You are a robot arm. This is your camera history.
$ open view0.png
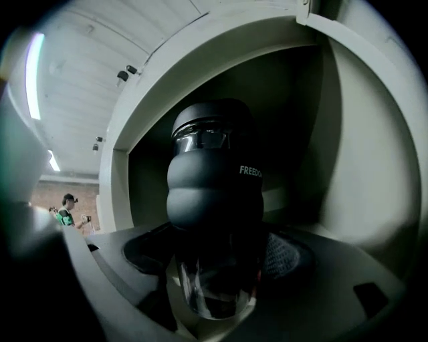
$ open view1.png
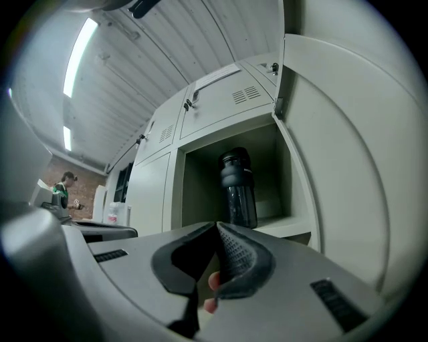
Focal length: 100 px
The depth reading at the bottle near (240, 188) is 8.7 inches.
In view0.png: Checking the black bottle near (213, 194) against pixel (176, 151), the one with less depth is the black bottle near (213, 194).
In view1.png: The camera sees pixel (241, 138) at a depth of 10.3 inches.
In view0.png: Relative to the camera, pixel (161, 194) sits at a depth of 6.0 inches.
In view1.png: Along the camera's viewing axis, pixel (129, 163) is 104.3 inches out.
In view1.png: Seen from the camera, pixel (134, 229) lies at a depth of 4.5 inches.
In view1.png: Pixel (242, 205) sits 8.2 inches from the camera.
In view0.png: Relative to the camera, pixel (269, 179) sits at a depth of 14.8 inches.
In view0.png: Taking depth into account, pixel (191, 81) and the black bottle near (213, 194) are 3.7 inches apart.
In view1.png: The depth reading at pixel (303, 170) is 4.7 inches.
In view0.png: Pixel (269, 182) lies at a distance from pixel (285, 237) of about 13.9 inches.
